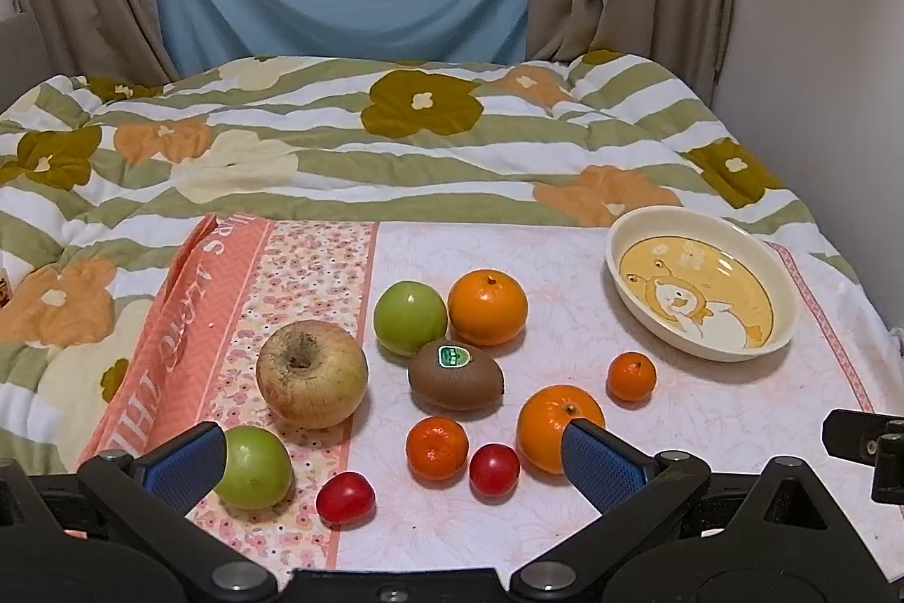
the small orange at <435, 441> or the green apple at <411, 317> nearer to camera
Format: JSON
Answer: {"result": "small orange"}
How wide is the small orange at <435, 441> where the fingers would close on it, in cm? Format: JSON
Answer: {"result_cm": 3.8}
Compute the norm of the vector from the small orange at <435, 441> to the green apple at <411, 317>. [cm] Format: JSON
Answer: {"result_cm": 9.7}
